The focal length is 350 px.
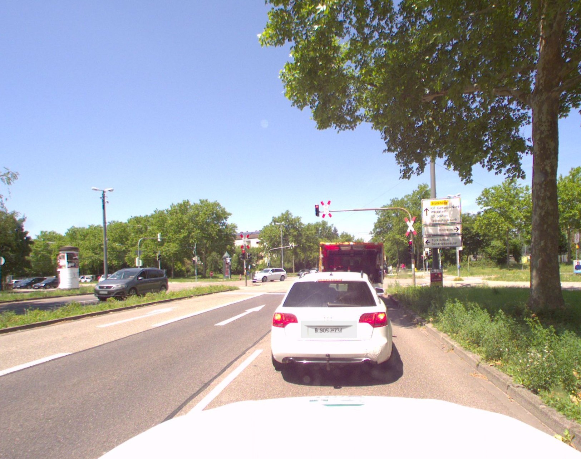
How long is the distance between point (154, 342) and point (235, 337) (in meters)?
1.61

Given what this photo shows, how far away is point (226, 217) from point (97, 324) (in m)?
66.3

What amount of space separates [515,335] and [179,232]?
70605 mm

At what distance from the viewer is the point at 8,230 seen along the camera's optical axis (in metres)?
35.4

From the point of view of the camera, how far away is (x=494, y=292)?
1419 centimetres

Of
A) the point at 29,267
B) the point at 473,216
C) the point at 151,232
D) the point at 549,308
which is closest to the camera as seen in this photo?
the point at 549,308

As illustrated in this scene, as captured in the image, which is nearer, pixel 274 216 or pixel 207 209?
pixel 207 209

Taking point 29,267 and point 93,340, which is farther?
point 29,267

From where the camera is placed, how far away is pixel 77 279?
3577cm

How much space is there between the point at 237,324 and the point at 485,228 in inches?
2069

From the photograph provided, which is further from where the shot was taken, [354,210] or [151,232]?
[151,232]

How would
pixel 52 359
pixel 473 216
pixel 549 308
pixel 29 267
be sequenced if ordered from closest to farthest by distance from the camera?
1. pixel 52 359
2. pixel 549 308
3. pixel 29 267
4. pixel 473 216

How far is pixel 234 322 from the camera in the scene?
9.72 m

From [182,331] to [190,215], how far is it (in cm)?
6343

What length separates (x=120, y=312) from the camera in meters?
13.7

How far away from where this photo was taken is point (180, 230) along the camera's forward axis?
71.2 meters

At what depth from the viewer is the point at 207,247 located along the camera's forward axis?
79.3 metres

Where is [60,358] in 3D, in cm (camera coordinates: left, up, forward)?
(399, -226, 644)

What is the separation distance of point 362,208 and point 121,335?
22906mm

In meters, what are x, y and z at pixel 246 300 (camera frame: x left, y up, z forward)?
(1.95, -3.33, 16.31)

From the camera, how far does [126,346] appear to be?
7160 millimetres

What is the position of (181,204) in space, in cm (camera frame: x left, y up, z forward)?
(2118, 462, 7370)

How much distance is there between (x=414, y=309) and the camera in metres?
9.92
